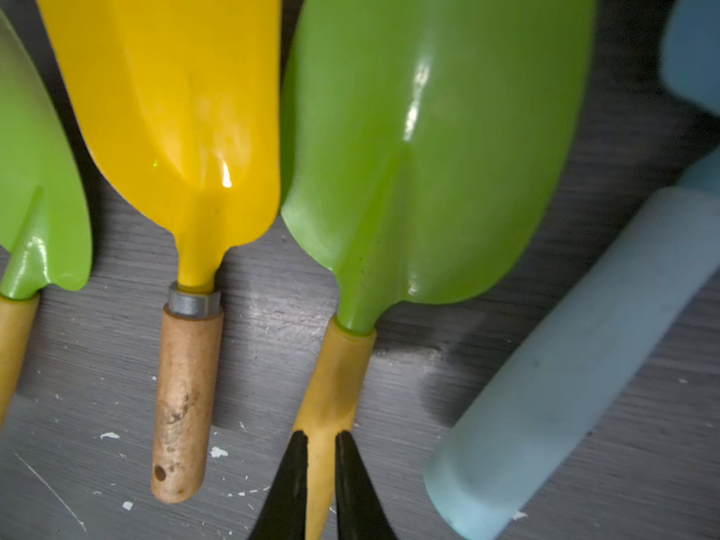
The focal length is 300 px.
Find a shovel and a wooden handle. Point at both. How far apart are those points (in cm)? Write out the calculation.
Shovel: at (14, 173), depth ≈ 12.1 cm
Wooden handle: at (191, 340), depth ≈ 10.6 cm
Gap across the image ≈ 9.8 cm
Depth gap = 12.1 - 10.6 = 1.5 cm
Distance = √(gap across the image² + depth gap²) = √(9.8² + 1.5²) = 9.9 cm
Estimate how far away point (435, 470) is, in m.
0.094
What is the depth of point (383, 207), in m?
0.083
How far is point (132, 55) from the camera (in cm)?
8.2
